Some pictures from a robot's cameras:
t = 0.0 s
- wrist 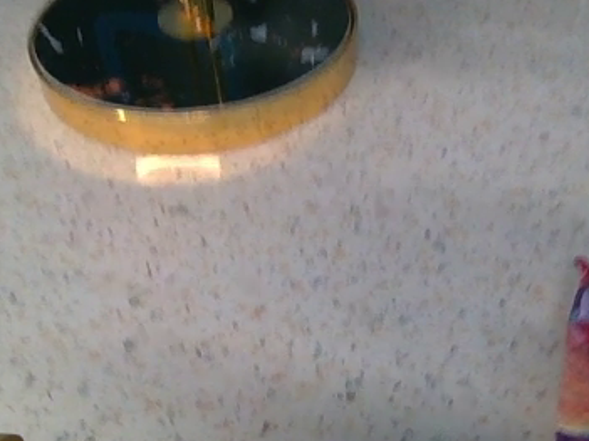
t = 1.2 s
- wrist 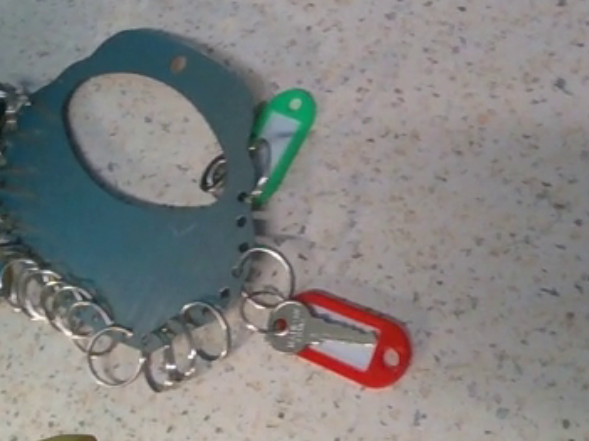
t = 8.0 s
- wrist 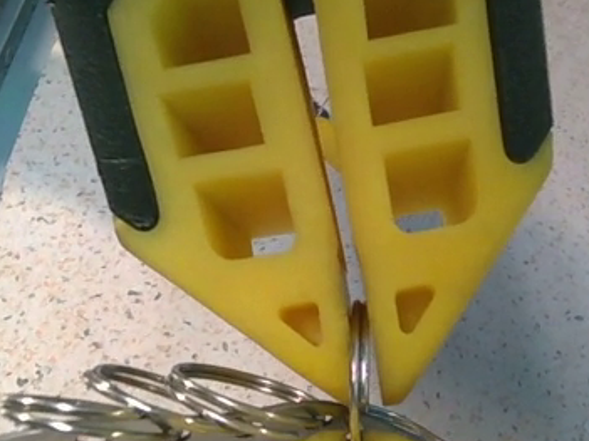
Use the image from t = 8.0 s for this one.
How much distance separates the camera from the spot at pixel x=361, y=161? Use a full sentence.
Relative to the camera, the spot at pixel x=361, y=161 sits at a depth of 3.1 in.
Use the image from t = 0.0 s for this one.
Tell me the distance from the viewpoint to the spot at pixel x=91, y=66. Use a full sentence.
The spot at pixel x=91, y=66 lies at roughly 11.6 in from the camera.
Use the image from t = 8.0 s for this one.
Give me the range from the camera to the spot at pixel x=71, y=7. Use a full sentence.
The camera sees the spot at pixel x=71, y=7 at a depth of 3.1 in.
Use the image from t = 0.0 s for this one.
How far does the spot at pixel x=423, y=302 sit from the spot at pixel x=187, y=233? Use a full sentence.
From the spot at pixel x=187, y=233 to the spot at pixel x=423, y=302 it is 3.6 in.
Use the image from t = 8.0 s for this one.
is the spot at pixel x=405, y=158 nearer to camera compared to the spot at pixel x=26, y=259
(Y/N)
Y
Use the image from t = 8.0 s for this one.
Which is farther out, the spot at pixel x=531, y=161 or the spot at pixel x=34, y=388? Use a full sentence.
Depth comparison of the spot at pixel x=531, y=161 and the spot at pixel x=34, y=388: the farther is the spot at pixel x=34, y=388.
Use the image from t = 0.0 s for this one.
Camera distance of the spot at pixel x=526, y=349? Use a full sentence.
Relative to the camera, the spot at pixel x=526, y=349 sits at a depth of 8.2 in.
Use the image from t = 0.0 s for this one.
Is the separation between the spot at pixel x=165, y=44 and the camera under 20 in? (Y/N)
Y
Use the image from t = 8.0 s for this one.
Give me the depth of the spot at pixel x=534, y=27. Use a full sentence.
The spot at pixel x=534, y=27 appears at a camera distance of 2.9 in.
